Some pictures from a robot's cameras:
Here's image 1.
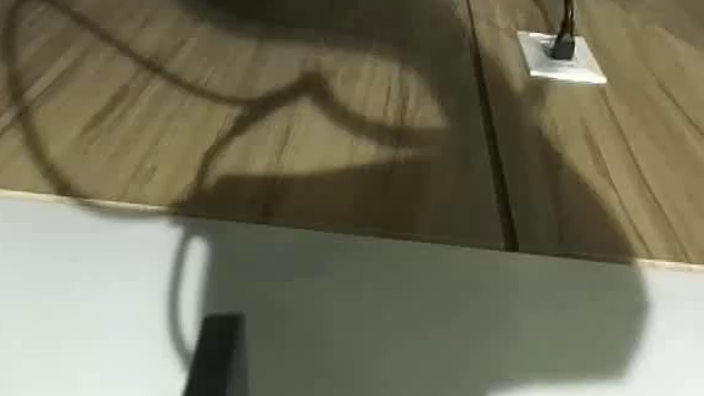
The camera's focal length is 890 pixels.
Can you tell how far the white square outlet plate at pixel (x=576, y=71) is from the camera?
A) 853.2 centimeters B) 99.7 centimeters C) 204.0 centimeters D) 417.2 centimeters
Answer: B)
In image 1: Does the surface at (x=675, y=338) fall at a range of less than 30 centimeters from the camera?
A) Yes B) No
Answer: B)
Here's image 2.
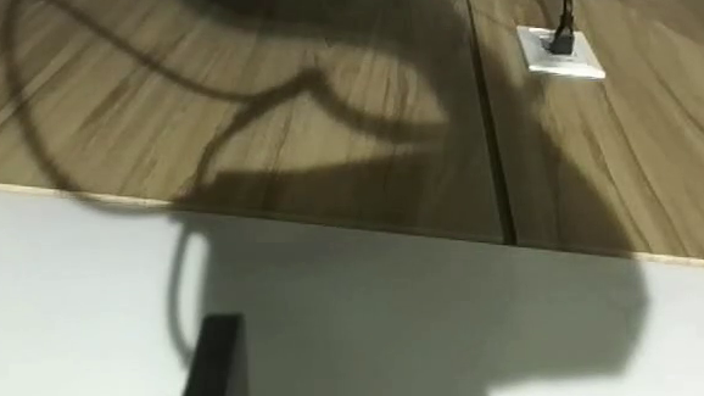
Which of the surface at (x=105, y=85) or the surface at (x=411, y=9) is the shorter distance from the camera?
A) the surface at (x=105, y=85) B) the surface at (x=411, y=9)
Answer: A)
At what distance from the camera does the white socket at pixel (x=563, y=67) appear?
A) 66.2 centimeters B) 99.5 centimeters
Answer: B)
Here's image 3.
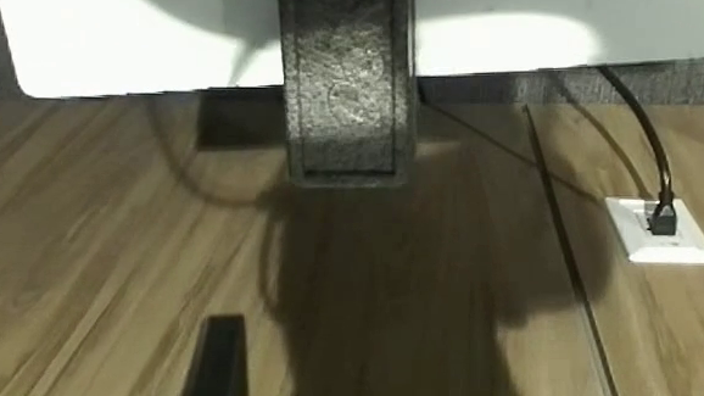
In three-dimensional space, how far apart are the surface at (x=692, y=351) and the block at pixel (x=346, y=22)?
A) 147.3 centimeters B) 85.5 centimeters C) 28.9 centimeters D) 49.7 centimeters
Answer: D)
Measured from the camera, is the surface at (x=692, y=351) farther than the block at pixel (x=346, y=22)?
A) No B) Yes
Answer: B)
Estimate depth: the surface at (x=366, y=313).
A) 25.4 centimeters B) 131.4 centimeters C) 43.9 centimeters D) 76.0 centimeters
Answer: D)
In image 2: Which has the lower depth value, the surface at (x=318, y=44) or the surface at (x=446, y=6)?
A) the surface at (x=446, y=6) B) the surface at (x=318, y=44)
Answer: B)
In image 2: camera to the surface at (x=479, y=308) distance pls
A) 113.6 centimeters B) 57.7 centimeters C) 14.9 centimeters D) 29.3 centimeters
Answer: B)
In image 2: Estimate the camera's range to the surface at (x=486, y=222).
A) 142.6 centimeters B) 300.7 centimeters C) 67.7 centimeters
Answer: C)
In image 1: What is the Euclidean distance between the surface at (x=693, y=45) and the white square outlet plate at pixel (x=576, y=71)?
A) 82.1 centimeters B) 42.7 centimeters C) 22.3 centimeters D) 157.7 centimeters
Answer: C)
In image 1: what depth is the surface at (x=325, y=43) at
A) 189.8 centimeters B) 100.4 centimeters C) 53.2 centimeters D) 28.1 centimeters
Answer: B)
